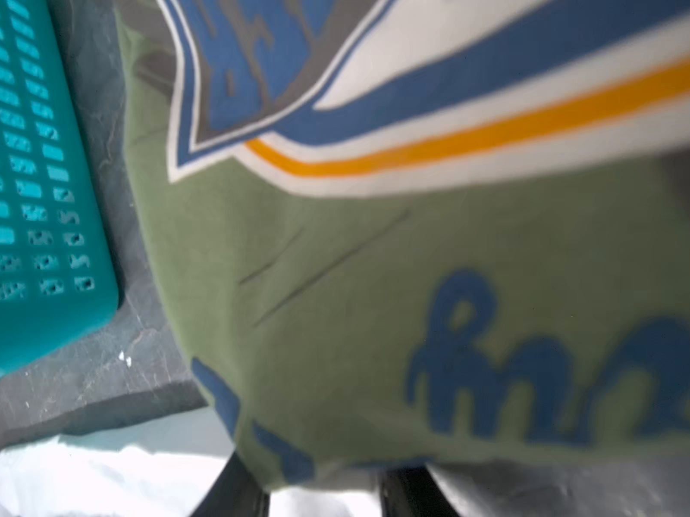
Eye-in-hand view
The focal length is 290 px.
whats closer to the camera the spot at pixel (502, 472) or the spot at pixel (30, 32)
The spot at pixel (502, 472)
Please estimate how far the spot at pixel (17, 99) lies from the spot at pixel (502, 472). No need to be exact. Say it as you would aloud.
Twenty-four centimetres
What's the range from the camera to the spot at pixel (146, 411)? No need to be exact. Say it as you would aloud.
Fifteen centimetres
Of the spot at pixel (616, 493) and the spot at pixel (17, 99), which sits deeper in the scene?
The spot at pixel (17, 99)
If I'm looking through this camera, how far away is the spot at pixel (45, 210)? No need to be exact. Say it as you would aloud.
Thirteen centimetres
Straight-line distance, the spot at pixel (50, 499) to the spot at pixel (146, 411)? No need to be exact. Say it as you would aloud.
Seventeen centimetres
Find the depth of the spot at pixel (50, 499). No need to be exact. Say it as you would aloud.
Twenty-one centimetres
